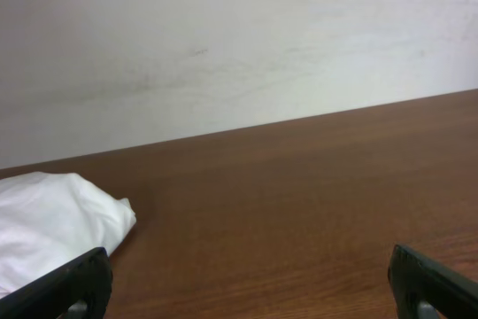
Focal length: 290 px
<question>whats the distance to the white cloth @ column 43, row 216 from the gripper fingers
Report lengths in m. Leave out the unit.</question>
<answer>0.313</answer>
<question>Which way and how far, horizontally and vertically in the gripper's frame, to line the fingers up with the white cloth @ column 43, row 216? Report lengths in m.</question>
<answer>left 0.227 / down 0.119</answer>
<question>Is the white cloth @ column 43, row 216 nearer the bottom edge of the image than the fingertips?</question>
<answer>no</answer>
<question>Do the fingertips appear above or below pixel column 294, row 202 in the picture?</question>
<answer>below</answer>
